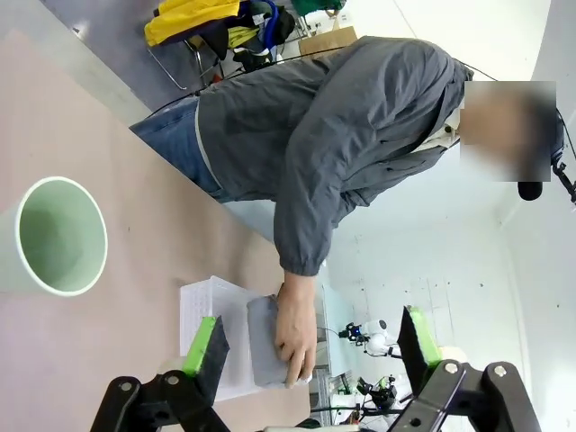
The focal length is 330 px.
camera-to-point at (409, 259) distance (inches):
133.9
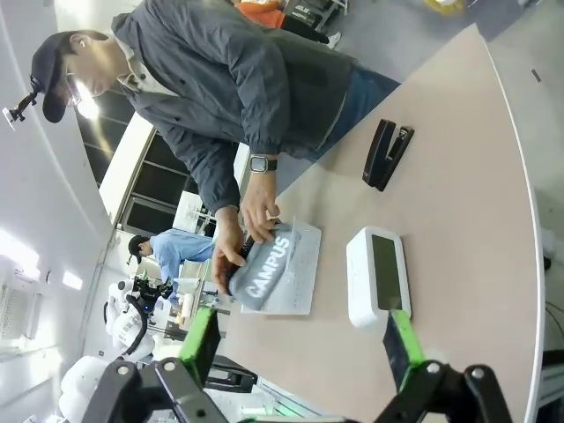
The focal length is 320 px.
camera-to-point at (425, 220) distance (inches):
16.2
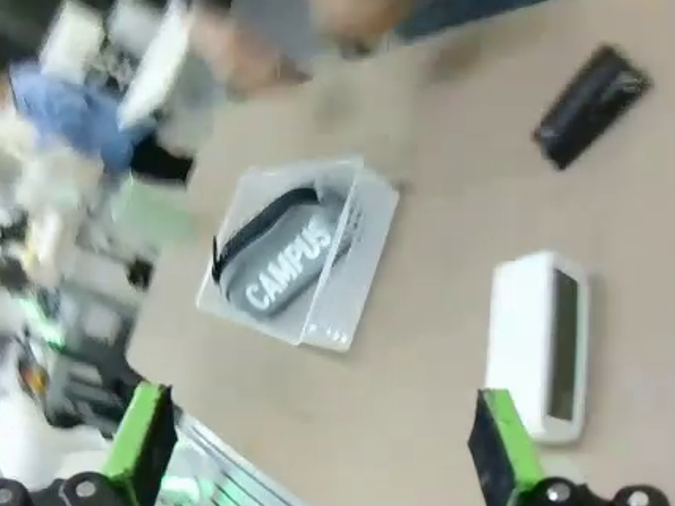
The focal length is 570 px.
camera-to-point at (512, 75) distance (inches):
23.1
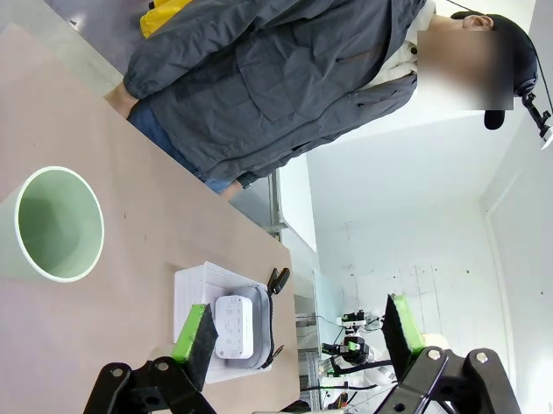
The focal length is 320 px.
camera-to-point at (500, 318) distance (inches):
102.1
